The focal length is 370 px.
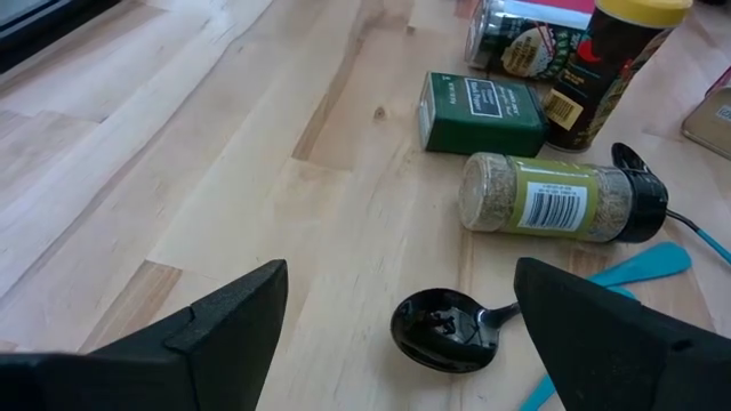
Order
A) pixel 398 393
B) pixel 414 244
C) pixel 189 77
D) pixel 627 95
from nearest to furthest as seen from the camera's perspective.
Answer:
pixel 398 393 < pixel 414 244 < pixel 189 77 < pixel 627 95

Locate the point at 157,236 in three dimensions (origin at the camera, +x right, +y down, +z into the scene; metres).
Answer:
(-0.116, 0.015, 0.201)

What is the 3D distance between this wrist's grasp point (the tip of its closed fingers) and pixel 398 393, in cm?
8.4

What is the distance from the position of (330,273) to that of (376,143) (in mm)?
109

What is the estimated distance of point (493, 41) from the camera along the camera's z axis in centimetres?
31.0

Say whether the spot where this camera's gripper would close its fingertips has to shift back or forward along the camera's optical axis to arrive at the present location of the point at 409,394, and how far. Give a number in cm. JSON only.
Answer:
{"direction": "forward", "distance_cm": 5.5}

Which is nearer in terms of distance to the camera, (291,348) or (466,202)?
(291,348)

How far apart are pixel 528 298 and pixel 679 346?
4.1cm

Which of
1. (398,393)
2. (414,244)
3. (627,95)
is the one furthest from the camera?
(627,95)

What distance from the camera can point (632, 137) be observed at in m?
0.301

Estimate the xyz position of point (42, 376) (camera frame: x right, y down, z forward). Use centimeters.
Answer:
(-3.2, 1.6, 3.6)

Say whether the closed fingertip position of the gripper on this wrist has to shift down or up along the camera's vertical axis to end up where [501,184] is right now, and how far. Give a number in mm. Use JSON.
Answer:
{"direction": "up", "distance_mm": 32}

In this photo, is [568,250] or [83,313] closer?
[83,313]

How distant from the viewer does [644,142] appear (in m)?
0.300

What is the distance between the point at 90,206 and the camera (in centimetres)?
20.9

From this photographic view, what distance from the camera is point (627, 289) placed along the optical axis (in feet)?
0.684

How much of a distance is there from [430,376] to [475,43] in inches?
11.01

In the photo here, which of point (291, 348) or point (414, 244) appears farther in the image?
point (414, 244)

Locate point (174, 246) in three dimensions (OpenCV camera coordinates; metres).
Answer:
(-0.105, 0.020, 0.199)

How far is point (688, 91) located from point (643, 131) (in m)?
0.107

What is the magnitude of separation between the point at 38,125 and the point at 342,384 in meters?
0.259

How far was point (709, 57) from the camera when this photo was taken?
409mm

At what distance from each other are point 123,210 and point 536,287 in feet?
0.708

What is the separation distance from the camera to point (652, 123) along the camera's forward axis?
12.50 inches

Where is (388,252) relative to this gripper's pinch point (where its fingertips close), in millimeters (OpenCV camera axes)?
(1, 6, 100)

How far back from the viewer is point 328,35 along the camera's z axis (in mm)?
352

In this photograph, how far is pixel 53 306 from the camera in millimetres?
172
